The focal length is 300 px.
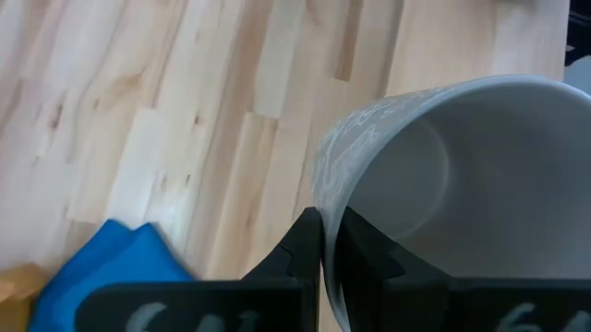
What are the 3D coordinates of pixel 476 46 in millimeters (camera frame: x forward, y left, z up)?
(304, -183, 126)

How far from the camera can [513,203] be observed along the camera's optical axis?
0.14 m

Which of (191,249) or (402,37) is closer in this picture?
(402,37)

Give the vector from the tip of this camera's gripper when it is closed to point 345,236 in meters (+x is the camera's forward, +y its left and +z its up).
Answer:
(-0.026, -0.003, 0.000)

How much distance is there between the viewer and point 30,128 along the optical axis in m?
0.34

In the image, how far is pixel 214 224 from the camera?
36.9cm

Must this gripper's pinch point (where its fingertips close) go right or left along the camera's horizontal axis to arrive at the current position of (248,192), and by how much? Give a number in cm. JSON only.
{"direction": "left", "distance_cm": 7.3}

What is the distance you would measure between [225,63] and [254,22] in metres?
0.07

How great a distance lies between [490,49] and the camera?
307 mm

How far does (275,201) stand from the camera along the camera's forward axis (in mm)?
388

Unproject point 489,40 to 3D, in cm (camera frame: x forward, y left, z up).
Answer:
(30.9, -20.0, 13.5)

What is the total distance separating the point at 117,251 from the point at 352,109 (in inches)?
13.55

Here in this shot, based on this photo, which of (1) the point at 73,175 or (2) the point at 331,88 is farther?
(2) the point at 331,88

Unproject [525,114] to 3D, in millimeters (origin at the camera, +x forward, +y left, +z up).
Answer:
(112, -86, 21)

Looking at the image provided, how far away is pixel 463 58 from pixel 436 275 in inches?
12.02

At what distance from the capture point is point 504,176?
5.70 inches

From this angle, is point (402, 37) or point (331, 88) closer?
point (402, 37)

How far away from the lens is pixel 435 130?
0.16 m

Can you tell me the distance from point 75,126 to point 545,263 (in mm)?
446

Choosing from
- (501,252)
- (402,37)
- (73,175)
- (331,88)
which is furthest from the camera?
(331,88)

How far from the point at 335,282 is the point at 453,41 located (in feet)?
0.99

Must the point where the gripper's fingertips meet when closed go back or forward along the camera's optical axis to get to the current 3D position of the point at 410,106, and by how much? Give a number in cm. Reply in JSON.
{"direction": "back", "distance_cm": 1.9}

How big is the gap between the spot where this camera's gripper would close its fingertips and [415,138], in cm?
8.6

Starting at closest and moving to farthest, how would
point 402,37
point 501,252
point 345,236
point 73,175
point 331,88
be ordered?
point 345,236, point 501,252, point 402,37, point 73,175, point 331,88

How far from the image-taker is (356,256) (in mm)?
73

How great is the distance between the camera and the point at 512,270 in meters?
0.14

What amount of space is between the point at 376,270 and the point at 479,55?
1.065 ft
